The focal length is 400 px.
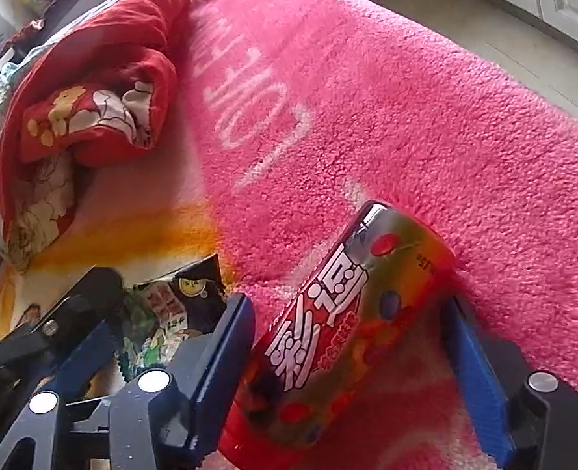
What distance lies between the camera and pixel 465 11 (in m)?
0.950

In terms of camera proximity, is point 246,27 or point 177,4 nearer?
point 246,27

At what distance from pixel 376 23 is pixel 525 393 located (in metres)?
0.209

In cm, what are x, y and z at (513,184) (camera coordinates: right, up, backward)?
(7.5, 1.6, -11.9)

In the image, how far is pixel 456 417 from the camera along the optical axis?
0.099 metres

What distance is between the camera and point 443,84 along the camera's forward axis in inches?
6.12

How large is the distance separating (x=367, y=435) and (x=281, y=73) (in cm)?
20.1

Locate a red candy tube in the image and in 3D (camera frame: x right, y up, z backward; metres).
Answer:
[331, 350], at (0.011, -0.031, -0.105)

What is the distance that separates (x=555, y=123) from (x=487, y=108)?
2.8 centimetres

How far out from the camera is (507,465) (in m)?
0.060

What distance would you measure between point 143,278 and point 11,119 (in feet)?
0.650

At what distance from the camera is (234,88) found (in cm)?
25.4

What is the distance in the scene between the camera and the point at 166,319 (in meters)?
0.162

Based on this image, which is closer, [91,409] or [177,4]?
[91,409]

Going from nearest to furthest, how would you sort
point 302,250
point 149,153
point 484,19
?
point 302,250 < point 149,153 < point 484,19

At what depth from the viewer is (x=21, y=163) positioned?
0.299 m

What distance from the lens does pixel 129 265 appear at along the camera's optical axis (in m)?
0.228

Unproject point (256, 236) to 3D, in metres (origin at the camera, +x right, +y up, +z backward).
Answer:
(-0.014, -0.001, -0.177)
